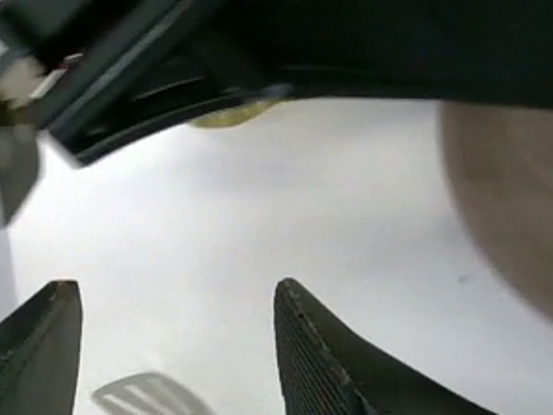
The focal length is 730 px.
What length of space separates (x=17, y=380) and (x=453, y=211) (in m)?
0.178

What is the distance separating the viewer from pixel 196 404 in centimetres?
36.5

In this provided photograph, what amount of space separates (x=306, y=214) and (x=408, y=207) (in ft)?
0.163

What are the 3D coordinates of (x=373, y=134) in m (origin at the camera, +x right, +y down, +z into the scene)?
(0.033, -0.026, 0.264)

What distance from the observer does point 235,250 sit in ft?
1.081

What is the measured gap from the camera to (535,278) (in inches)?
8.25

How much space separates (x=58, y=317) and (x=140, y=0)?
0.208ft

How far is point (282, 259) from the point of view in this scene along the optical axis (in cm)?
30.7

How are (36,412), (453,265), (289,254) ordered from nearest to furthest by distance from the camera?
(36,412), (453,265), (289,254)

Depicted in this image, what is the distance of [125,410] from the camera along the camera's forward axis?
1.176 ft

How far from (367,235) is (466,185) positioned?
57mm

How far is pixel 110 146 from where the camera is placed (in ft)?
0.500

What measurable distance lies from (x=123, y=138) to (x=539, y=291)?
0.123 meters

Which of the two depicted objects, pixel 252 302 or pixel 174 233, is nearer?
pixel 252 302

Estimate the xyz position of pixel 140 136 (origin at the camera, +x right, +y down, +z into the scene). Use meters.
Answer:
(-0.029, -0.015, 0.153)

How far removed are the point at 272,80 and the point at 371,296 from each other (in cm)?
14.1

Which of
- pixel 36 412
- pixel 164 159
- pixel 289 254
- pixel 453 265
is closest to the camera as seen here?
pixel 36 412

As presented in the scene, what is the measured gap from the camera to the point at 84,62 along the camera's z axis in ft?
0.466

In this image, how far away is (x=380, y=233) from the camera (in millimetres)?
267

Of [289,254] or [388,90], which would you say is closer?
[388,90]

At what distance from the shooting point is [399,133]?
255 mm

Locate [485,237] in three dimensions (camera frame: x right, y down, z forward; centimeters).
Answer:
(5.9, 0.9, 22.0)

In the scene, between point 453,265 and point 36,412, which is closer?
point 36,412
